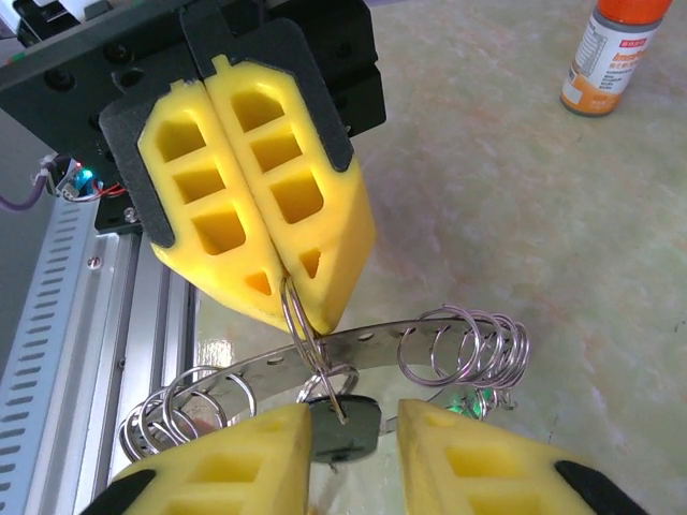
[request] How far across, left or right, is the dark key blade at <337, 444> from the jaws (m)?
[reply] Left: 0.004 metres
[request] Give me the depth of the dark key blade at <337, 444>. Report lengths in m.
[reply] About 0.111 metres
[request] what depth is the pill bottle at <624, 26> at
Report lengths in m.
[reply] About 0.332 metres
[request] You're trying to reach the pill bottle at <624, 26>. Move left or right?
[reply] Right
[request] What is the up/down distance the TCP must travel in the tool frame to align with the dark key blade at <337, 444> (m)?
[reply] Down: 0.020 metres
